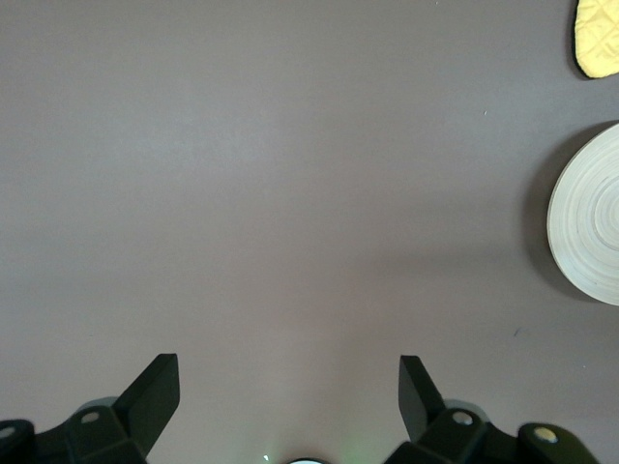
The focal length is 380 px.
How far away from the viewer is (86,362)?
68.6cm

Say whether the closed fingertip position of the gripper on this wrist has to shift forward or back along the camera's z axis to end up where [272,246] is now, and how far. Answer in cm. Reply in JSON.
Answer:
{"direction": "forward", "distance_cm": 46.9}

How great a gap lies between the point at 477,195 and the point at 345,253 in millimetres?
235

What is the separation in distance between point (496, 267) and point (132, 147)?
0.638m

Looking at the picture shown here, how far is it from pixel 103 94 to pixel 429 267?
0.605 m

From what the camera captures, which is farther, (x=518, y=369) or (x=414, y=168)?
(x=518, y=369)

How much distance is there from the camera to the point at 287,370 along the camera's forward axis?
675 millimetres

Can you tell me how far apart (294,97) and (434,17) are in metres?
0.243

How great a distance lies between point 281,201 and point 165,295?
265mm

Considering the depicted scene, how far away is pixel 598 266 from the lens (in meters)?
0.604

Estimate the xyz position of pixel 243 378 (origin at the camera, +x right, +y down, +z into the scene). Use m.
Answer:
(-0.126, 0.260, 0.681)

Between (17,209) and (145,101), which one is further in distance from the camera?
(17,209)

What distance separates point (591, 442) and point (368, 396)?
419 millimetres

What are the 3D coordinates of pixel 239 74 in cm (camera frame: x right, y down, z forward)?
(-11.5, -25.3, 58.6)

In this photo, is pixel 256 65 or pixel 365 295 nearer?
pixel 256 65

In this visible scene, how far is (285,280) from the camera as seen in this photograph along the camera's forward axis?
25.37 inches

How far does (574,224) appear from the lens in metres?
0.587

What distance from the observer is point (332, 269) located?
63.8 cm

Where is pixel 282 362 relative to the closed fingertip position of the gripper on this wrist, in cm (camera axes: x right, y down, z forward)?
(-4.3, 16.4, 50.9)

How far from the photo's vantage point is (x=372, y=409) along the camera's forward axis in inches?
26.94

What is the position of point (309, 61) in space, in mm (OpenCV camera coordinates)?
(-6, -271, 579)

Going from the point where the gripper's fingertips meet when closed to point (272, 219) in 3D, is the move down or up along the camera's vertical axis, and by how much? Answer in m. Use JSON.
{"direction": "up", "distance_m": 0.089}

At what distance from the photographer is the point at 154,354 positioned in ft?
2.226

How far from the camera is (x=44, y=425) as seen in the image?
0.713 meters

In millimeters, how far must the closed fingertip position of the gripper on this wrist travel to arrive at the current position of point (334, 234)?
469
